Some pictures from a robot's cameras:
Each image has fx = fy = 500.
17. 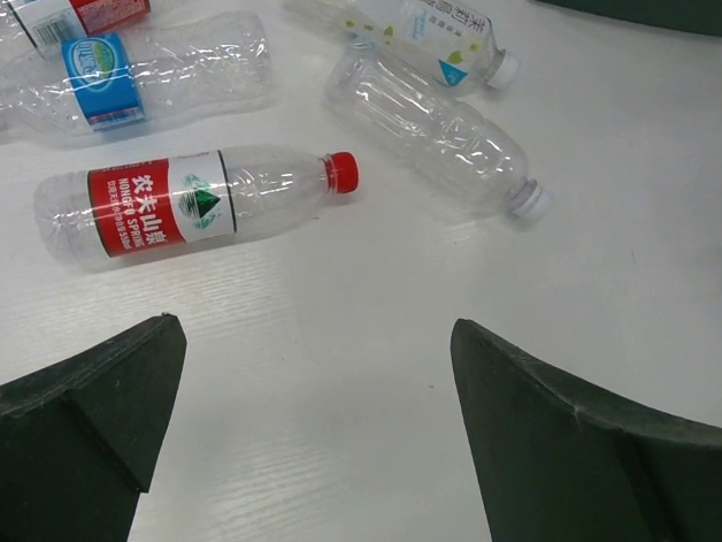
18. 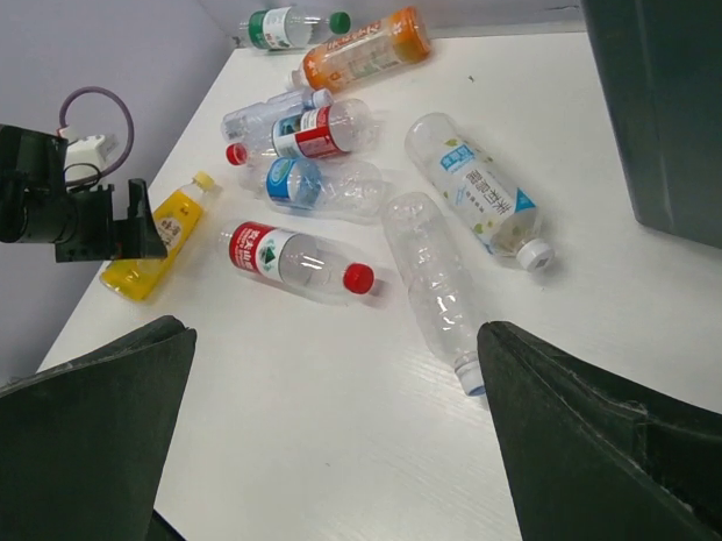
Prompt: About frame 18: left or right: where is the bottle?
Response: right

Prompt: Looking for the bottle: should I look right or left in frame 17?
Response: left

